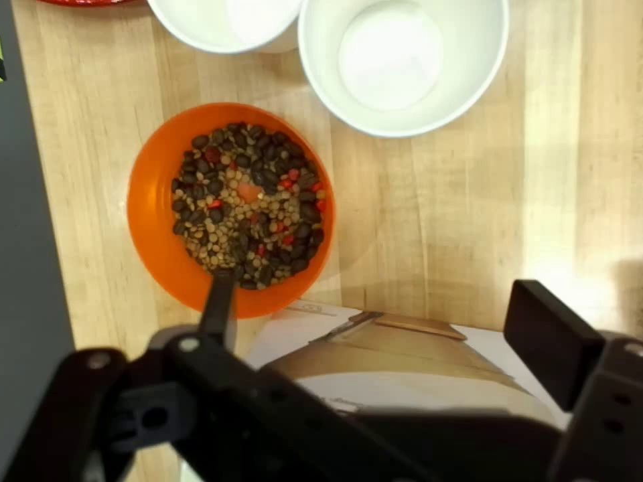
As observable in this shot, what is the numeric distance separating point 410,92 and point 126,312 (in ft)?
0.80

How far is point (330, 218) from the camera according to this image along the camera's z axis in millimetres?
275

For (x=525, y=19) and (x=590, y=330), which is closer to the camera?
(x=590, y=330)

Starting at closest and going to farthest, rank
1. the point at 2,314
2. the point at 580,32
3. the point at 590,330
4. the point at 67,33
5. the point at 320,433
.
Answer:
the point at 320,433 < the point at 590,330 < the point at 580,32 < the point at 67,33 < the point at 2,314

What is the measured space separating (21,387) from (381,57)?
182.2 centimetres

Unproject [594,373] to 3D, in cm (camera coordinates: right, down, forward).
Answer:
(5.4, 2.7, 10.3)

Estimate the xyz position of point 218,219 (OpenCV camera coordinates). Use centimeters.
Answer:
(-6.6, -1.4, 31.0)

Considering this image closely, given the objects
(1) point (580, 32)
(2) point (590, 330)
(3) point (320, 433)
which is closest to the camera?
(3) point (320, 433)

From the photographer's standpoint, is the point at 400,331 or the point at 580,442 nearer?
the point at 580,442

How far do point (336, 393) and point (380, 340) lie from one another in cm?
6.7

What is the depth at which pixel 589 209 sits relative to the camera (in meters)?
0.28

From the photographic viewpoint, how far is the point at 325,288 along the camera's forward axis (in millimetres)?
318

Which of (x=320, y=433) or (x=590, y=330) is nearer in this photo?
(x=320, y=433)

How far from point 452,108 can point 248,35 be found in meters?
0.09

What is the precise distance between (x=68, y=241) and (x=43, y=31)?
0.462ft

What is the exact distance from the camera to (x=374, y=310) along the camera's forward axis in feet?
1.04

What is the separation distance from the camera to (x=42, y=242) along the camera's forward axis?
1460 millimetres

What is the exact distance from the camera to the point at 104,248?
1.100 feet

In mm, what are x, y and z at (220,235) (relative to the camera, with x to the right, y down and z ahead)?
(-65, -4, 314)

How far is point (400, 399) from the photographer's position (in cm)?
21.4

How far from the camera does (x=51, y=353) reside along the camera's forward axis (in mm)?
1560

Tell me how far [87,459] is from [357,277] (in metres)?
0.24

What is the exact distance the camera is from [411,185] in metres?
0.29
